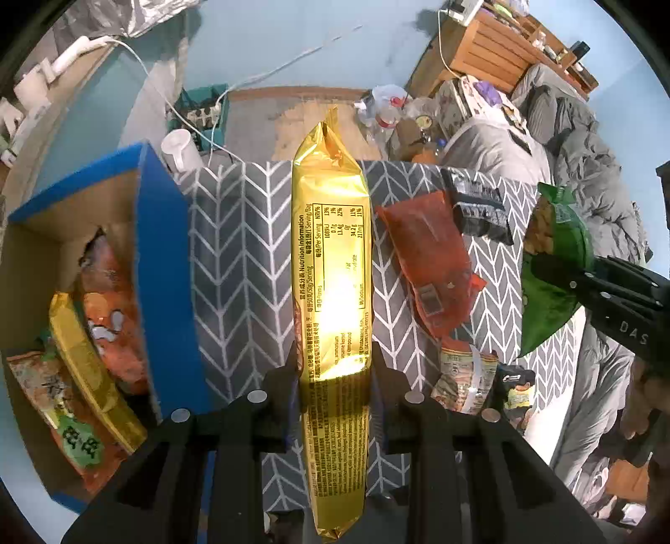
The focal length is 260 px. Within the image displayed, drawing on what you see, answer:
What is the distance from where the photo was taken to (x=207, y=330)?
0.22 m

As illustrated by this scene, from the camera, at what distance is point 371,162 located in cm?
27.7

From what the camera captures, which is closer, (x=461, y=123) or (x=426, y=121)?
(x=461, y=123)

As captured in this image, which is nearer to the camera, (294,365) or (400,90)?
(294,365)

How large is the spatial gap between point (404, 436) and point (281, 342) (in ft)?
0.59

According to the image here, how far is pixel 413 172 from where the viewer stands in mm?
286

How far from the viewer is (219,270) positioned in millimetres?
227

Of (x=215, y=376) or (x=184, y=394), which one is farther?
(x=215, y=376)

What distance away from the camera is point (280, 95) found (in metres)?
1.05

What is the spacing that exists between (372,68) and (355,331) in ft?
4.54

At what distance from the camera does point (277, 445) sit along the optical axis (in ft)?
0.20

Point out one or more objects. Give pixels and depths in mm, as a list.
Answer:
- chevron-patterned cloth (239,251): 234 mm
- long gold snack packet (331,260): 87 mm
- blue-sided cardboard box (168,260): 165 mm
- black packet (478,205): 259 mm
- orange pouch (427,260): 241 mm

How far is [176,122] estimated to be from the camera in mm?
827

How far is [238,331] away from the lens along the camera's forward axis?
0.22m

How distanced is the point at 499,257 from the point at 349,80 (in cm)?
124.0

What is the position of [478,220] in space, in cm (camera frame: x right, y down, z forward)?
(16.6, -7.0, 25.4)

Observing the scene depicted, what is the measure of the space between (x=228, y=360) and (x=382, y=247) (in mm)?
189

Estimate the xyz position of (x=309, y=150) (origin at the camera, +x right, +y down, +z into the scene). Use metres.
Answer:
(-0.009, -0.049, 0.086)
